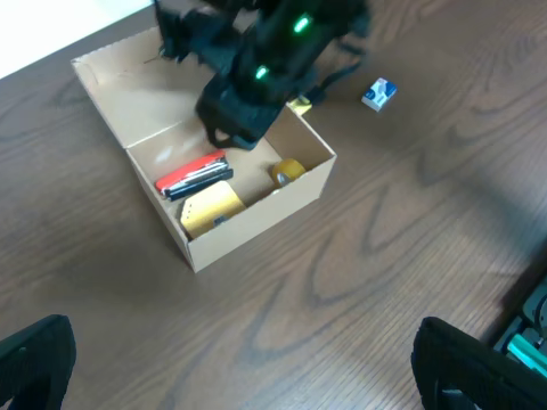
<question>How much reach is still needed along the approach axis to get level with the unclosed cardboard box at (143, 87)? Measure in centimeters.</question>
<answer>43.0</answer>
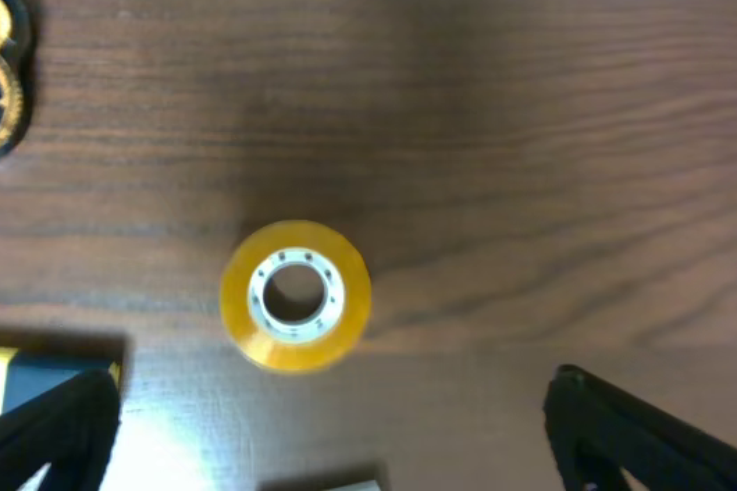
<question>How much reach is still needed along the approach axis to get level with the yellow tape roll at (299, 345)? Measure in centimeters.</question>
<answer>6.1</answer>
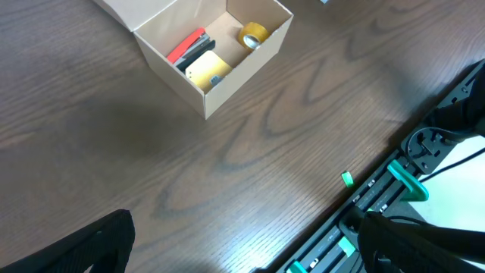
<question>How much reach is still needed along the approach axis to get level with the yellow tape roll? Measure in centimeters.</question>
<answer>37.5</answer>
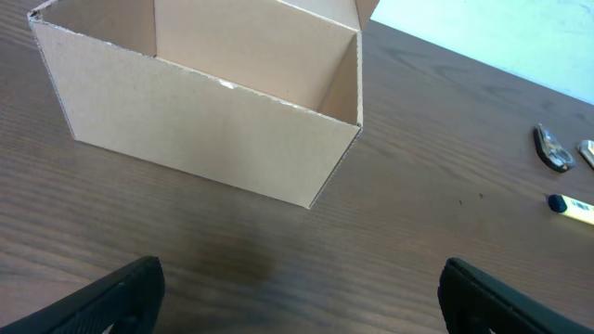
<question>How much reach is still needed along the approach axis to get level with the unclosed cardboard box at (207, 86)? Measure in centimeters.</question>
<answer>10.5</answer>
